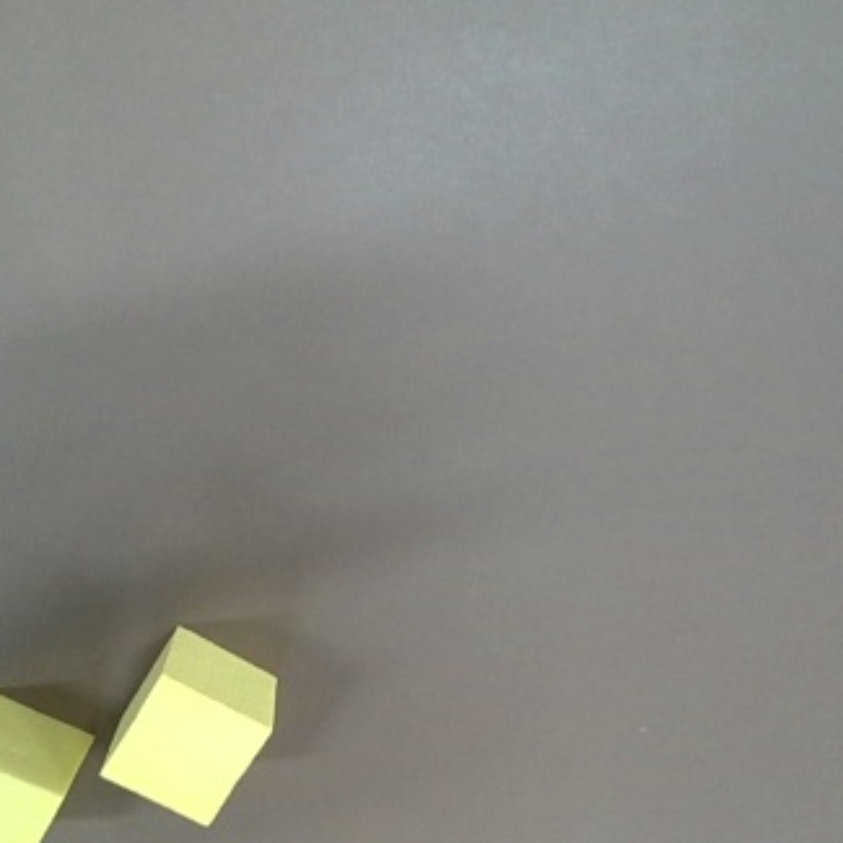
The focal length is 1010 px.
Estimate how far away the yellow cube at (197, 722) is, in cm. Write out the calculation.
Physical span: about 8.0 cm
Endpoints: (155, 799), (234, 657)
Apparent span = sqrt((234 - 155)^2 + (799 - 657)^2) = 162 px
Distance from the camera = focal length * physical span / apparent span = 1010 * 8.0 / 162 = 49.9 cm
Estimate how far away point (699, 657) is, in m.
0.566
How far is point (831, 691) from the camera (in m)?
0.582
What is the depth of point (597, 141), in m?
0.482
